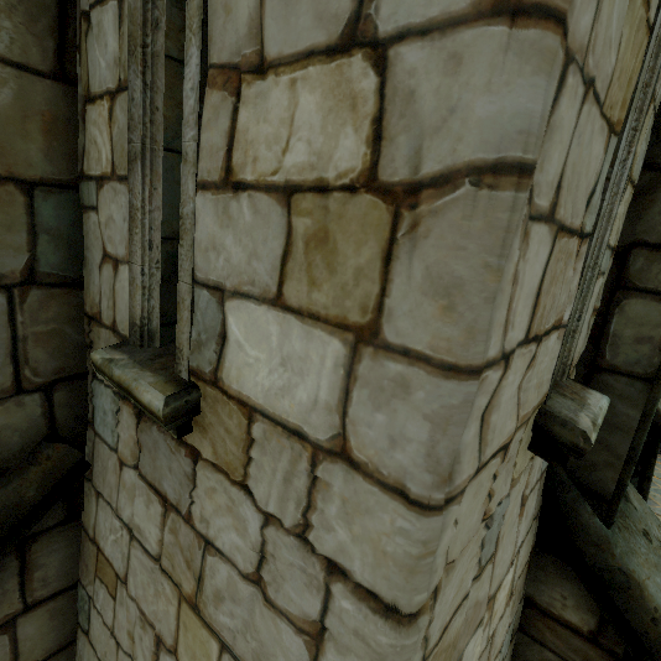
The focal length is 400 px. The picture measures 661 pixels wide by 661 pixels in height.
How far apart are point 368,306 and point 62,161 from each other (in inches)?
55.6

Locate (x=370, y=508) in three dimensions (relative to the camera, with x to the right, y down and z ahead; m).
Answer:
(0.08, 0.35, 0.79)

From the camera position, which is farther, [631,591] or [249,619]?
[631,591]

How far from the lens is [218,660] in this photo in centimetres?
121

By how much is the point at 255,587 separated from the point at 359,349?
79 centimetres

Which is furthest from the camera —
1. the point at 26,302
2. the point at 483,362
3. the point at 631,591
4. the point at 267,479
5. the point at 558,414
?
the point at 631,591

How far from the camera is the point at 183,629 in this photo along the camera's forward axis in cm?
133

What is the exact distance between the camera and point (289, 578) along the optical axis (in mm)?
992

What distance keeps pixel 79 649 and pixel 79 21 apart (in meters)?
2.78

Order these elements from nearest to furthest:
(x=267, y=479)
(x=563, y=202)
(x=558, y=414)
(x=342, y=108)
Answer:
(x=342, y=108) → (x=563, y=202) → (x=267, y=479) → (x=558, y=414)

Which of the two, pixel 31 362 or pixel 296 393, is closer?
pixel 296 393

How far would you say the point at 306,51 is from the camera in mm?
740

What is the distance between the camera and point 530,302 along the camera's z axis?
813mm

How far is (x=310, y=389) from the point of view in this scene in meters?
0.86

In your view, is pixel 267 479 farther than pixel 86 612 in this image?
No

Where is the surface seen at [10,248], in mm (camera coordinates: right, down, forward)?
(-1155, -299, 1401)

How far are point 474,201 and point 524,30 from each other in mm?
222

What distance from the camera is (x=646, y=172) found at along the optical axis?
5.51 feet

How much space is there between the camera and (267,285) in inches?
35.3

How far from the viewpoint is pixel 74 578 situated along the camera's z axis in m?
1.95

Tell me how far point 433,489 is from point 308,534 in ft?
1.20

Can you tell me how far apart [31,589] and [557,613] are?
2.59 meters

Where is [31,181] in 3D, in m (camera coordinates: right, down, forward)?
(-1.08, -0.54, 1.39)
